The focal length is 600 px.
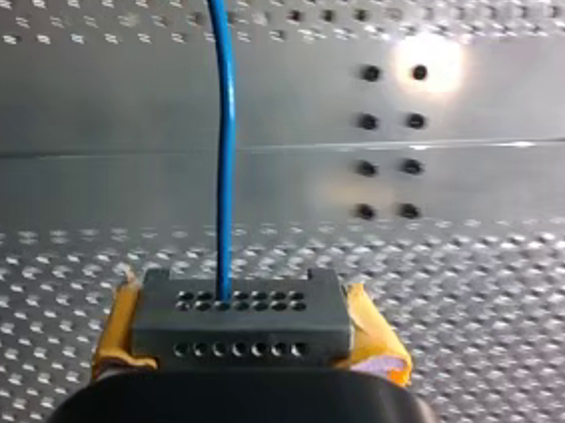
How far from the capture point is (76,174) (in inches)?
14.88

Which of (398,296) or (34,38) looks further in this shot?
(398,296)

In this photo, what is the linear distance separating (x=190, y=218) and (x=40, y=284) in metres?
0.112

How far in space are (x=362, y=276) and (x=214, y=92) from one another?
0.536 ft

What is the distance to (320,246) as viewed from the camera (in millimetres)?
416

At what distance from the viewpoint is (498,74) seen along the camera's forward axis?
1.305 feet

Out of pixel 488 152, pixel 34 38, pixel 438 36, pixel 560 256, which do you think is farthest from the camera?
pixel 560 256

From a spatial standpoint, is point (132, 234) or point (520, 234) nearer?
point (132, 234)

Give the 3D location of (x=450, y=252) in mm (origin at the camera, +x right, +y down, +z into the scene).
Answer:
(116, 29, 430)

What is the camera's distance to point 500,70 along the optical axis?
39.7 centimetres

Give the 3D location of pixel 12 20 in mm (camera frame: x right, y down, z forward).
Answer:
(-159, -113, 347)

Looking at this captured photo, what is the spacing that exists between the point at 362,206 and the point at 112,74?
0.183m

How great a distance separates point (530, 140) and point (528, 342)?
0.498ft

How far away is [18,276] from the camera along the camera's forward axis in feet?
1.285

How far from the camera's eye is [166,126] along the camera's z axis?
37.8 centimetres

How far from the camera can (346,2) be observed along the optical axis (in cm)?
37.2

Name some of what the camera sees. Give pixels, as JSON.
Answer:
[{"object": "cable", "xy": [226, 144]}]

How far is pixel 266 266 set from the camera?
0.416 m
